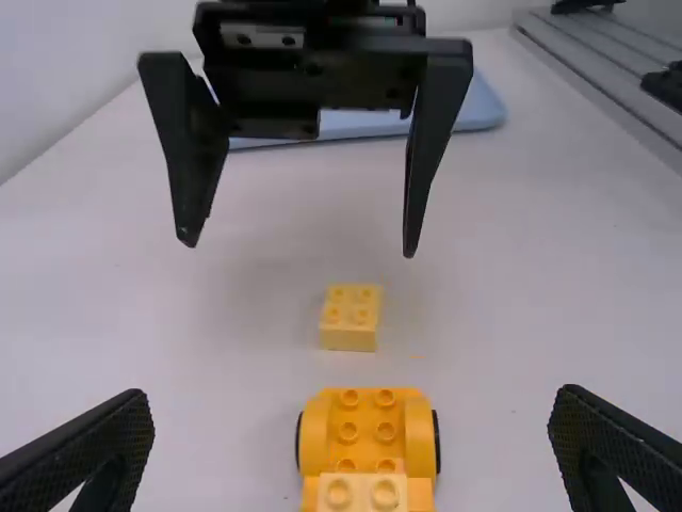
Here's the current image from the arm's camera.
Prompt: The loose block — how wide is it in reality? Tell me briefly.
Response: The loose block is roughly 3 centimeters across.

